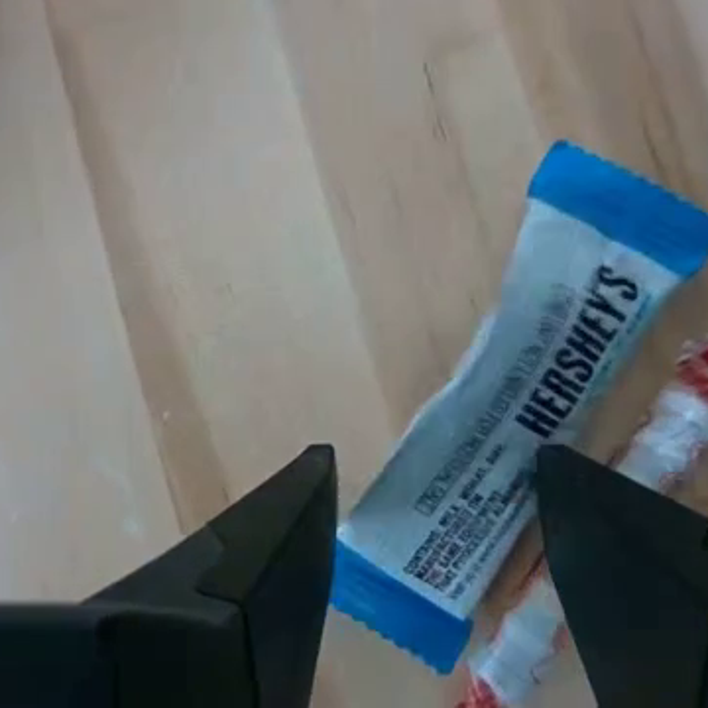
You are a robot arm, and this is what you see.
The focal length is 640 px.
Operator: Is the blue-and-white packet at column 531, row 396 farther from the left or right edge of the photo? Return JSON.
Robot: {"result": "left"}
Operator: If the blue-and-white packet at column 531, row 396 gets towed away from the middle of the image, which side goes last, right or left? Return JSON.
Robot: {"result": "left"}
